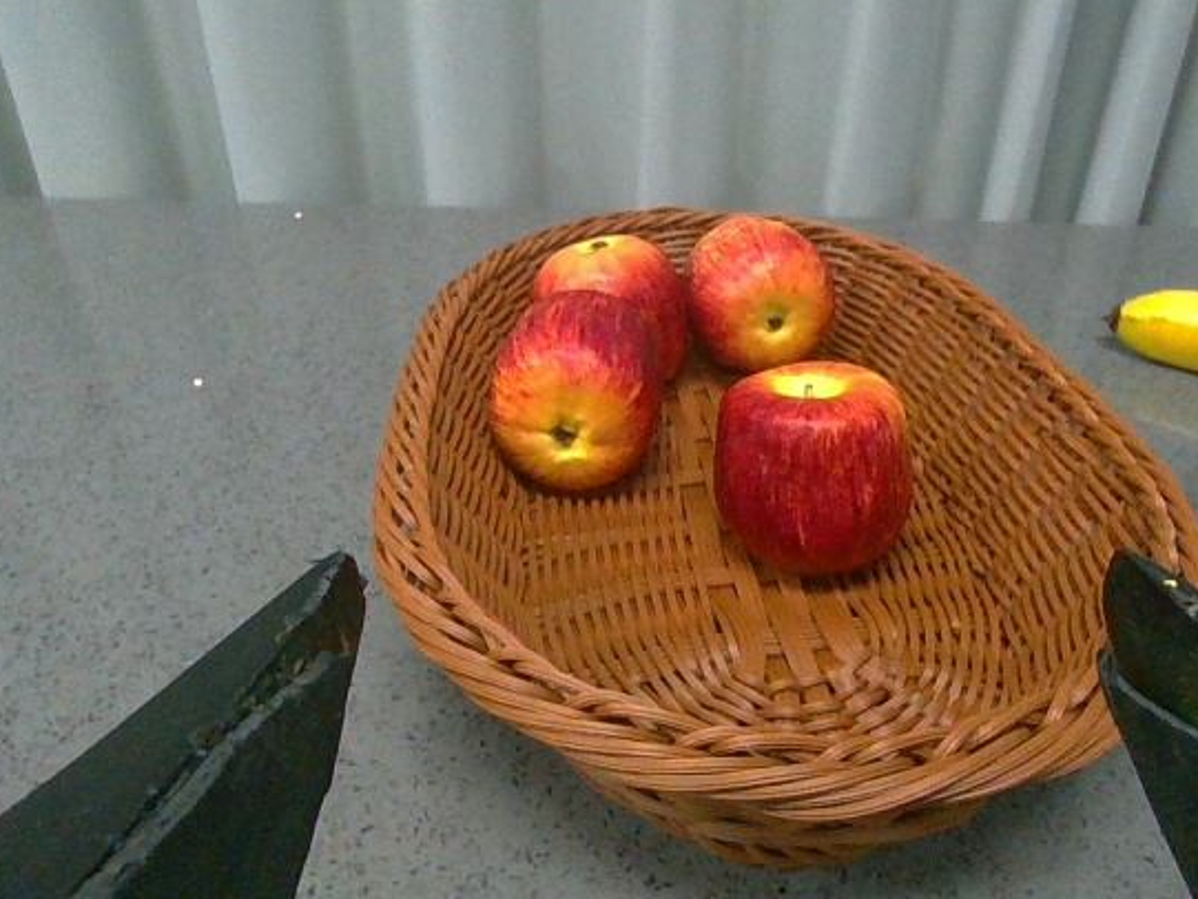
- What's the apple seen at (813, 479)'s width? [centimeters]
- 6.2 cm wide.
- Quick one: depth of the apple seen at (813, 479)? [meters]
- That's 0.268 m.
